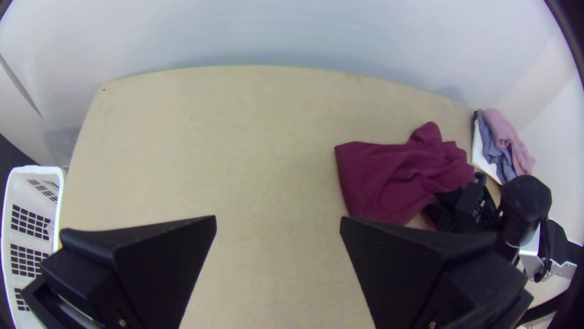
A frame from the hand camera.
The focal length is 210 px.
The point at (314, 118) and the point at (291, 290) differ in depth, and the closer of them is the point at (291, 290).
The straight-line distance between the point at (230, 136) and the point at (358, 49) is 34cm.
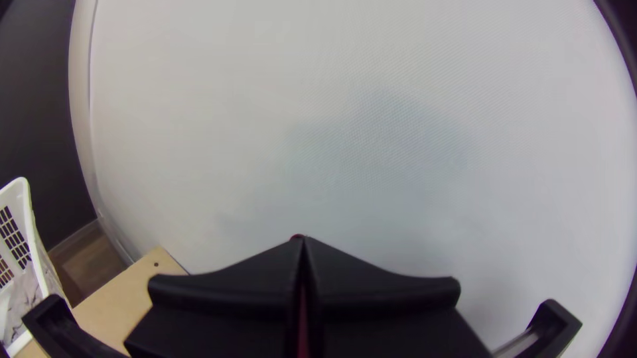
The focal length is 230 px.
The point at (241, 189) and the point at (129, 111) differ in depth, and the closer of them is the point at (241, 189).
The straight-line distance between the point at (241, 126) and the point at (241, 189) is 5cm.
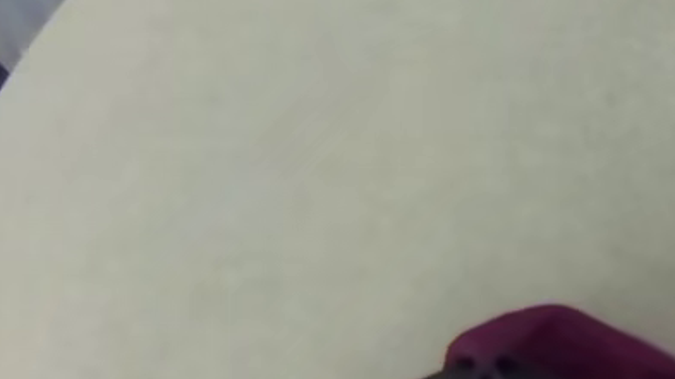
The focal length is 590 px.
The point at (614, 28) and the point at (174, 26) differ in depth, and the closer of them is the point at (614, 28).
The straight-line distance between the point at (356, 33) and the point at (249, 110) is 5cm.
